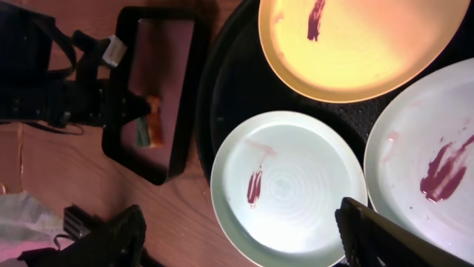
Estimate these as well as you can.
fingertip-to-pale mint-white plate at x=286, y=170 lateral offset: Right: 6 cm.
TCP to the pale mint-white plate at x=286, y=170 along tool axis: 18 cm.
